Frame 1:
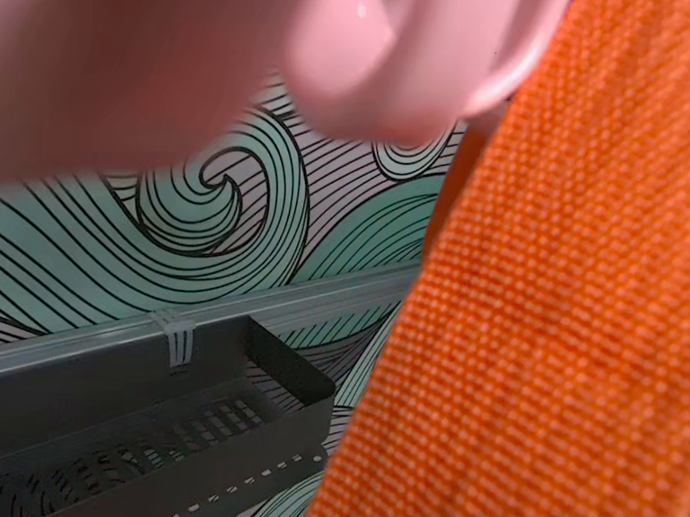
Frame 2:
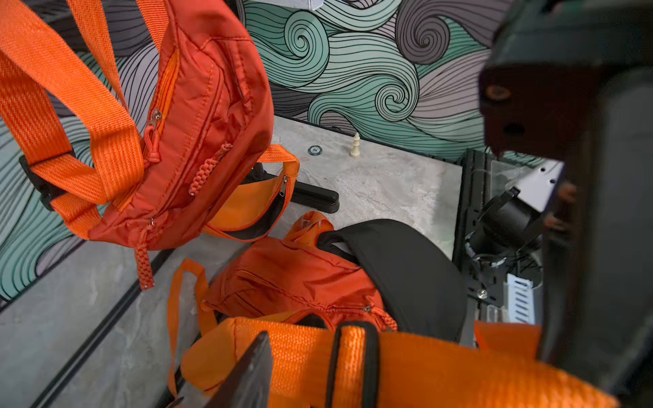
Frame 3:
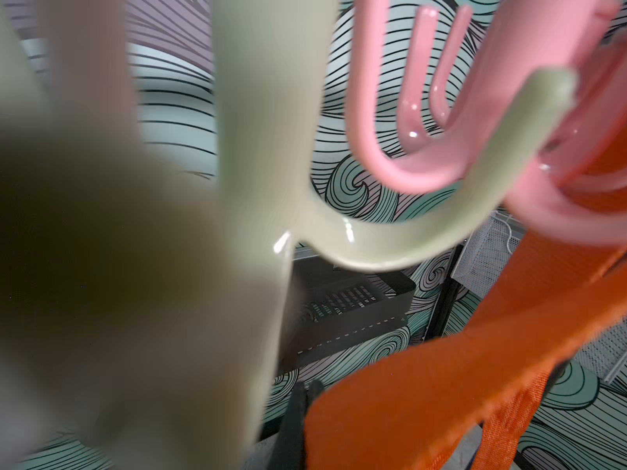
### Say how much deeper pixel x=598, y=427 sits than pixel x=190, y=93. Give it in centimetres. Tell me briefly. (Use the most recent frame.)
Something like 19.0 cm.

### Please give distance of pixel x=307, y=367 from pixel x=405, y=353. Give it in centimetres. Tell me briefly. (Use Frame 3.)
Just about 56.5 cm.

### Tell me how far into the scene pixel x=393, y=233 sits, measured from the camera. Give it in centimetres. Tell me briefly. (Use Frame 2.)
Depth: 45.3 cm.

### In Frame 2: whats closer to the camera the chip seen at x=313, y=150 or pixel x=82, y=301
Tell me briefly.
Pixel x=82, y=301, I think.

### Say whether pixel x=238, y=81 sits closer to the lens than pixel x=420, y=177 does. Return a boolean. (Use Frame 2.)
true

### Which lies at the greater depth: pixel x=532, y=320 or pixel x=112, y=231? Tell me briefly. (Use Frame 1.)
Pixel x=112, y=231 sits farther back.

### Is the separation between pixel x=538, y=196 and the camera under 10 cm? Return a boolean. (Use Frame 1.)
true

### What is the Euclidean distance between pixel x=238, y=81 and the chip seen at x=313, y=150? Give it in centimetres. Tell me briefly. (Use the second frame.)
Just about 43.1 cm.

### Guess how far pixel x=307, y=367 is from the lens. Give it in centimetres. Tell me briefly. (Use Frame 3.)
Roughly 58.7 cm from the viewpoint.

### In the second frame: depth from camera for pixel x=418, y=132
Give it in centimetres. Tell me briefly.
Somewhere near 67.2 cm.

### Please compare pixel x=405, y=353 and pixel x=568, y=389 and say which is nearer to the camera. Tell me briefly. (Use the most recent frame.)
Pixel x=405, y=353 is closest.

